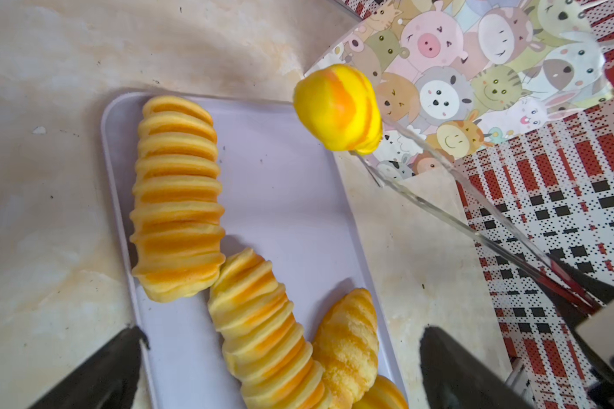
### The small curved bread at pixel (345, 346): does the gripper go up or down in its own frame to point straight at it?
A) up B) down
B

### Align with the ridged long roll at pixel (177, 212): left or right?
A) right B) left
B

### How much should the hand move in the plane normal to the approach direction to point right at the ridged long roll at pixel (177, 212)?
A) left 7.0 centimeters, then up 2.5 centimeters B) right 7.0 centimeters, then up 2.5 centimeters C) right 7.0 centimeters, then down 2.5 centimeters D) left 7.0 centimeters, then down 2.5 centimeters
D

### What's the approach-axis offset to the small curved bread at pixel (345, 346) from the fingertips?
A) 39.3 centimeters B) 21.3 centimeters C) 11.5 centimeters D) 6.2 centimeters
C

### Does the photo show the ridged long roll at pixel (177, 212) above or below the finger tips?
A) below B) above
B

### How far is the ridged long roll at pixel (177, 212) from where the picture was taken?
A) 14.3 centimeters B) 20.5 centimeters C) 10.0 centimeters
B

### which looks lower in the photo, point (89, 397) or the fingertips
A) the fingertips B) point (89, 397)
B

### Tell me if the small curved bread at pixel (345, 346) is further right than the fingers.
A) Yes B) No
A

